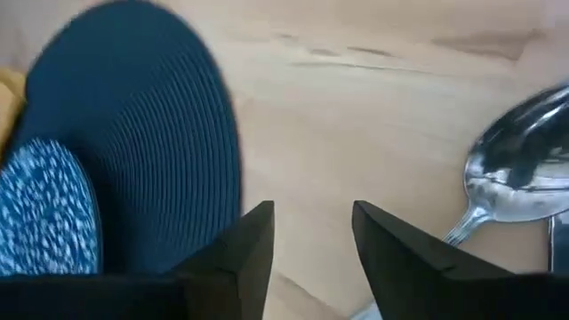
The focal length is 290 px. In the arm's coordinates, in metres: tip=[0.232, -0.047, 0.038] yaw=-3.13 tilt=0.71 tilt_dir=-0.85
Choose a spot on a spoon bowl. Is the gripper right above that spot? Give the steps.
Spoon bowl: at (521, 178)
Going straight down, the gripper lands at: (351, 209)
Offset right in the picture: about 0.073 m
Offset up in the picture: about 0.013 m
Picture right, in the arm's axes = (cos(yaw), sin(yaw)) = (cos(-3.13), sin(-3.13)) = (-1.000, -0.012)
Picture up, in the arm's axes = (-sin(yaw), cos(yaw)) = (0.012, -1.000)
Move = offset right * picture right + offset up * picture up = 0.073 * (-1.000, -0.012) + 0.013 * (0.012, -1.000) = (-0.073, -0.014) m
Goal = tip + move = (0.232, -0.047) + (-0.073, -0.014) = (0.159, -0.061) m
Distance to move = sqrt((-0.073)^2 + (-0.014)^2) = 0.074 m
Lined up (within 0.02 m)? 0.074 >= 0.02, so no
